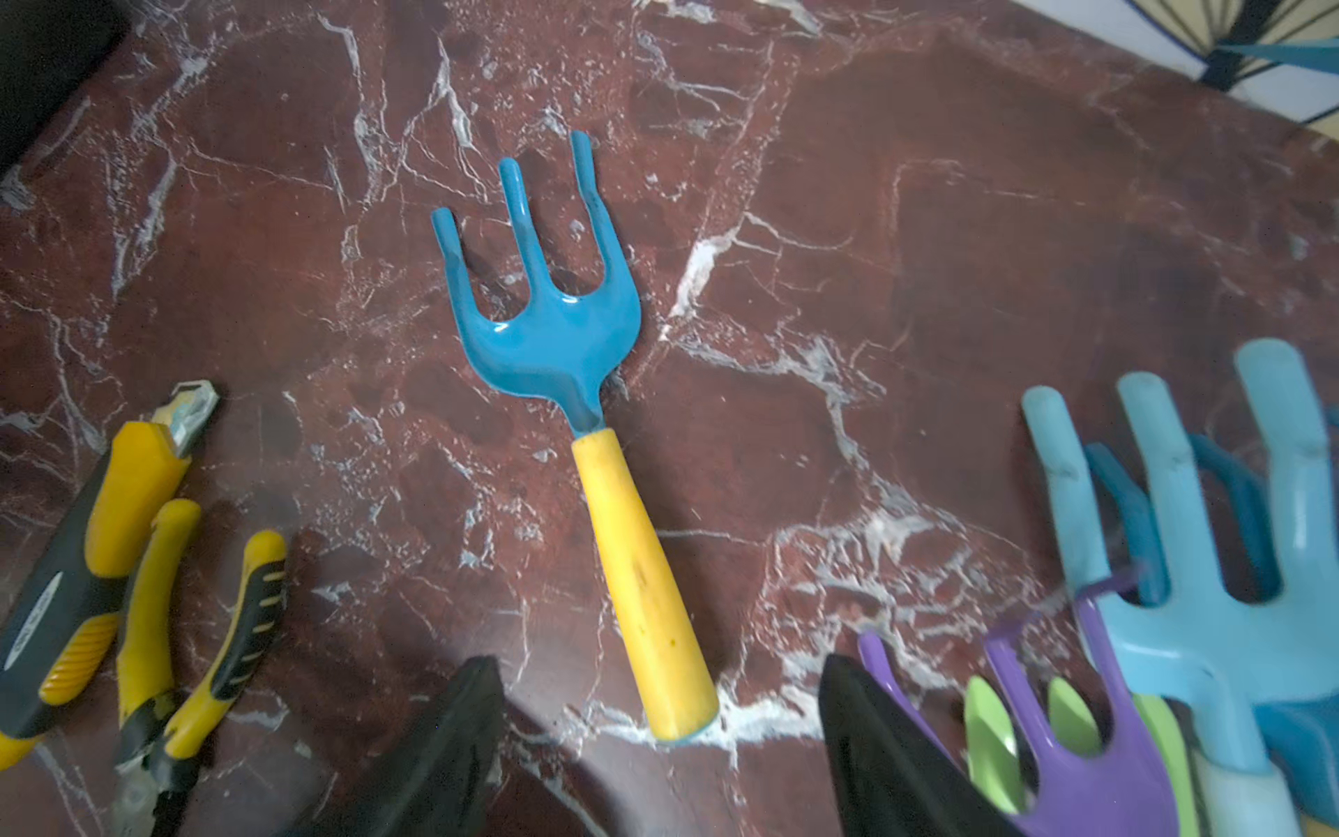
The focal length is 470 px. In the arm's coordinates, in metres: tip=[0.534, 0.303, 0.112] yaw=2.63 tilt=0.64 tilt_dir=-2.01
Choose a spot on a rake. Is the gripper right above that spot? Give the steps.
Rake: pixel (579, 405)
Spot straight below the gripper: (670, 606)
Error right in the picture ≈ -0.036 m
Error up in the picture ≈ 0.067 m
Picture right, in the arm's axes = (cos(yaw), sin(yaw)) = (cos(2.63), sin(2.63)) = (-0.872, 0.490)
Picture up, in the arm's axes = (-sin(yaw), cos(yaw)) = (-0.490, -0.872)
Move = error right * picture right + error up * picture up = -0.036 * (-0.872, 0.490) + 0.067 * (-0.490, -0.872) = (-0.001, -0.076) m
Target = tip + move = (0.534, 0.303) + (-0.001, -0.076) = (0.533, 0.227) m
Length of the move = sqrt((-0.001)^2 + (-0.076)^2) = 0.076 m
Lined up (within 0.02 m)? 0.076 >= 0.02, so no
